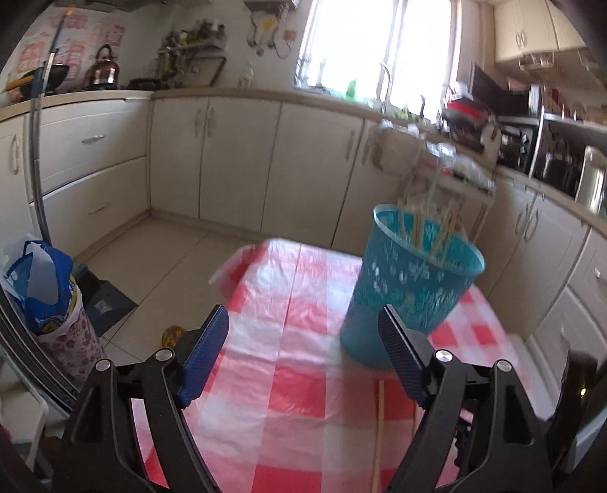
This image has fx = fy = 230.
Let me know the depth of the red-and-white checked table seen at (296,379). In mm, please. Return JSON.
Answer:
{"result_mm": 212}
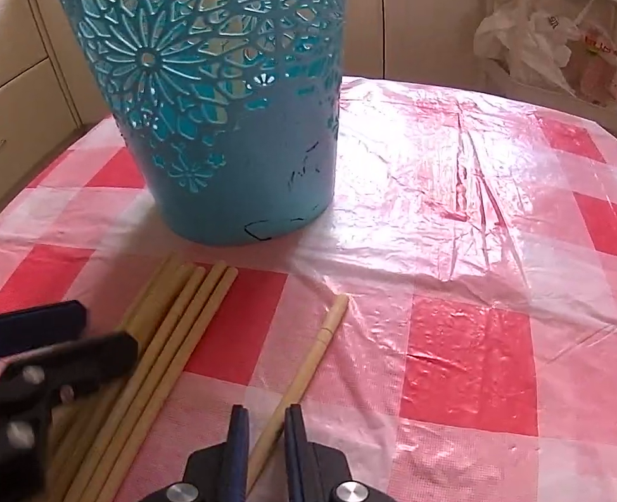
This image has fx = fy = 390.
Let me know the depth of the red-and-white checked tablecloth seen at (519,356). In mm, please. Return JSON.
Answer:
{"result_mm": 135}
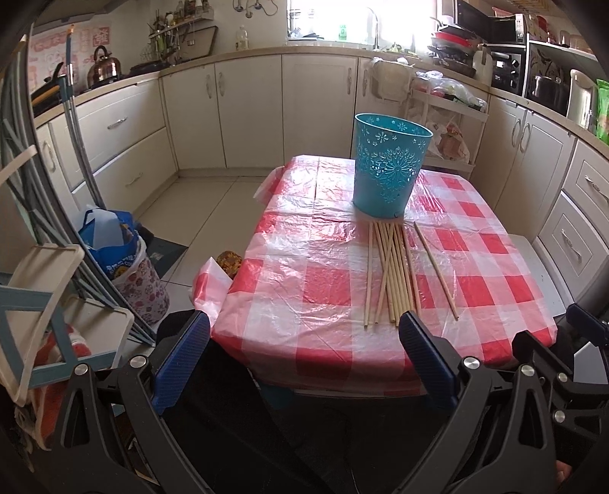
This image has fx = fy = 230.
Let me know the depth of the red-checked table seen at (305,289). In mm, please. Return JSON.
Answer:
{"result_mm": 273}
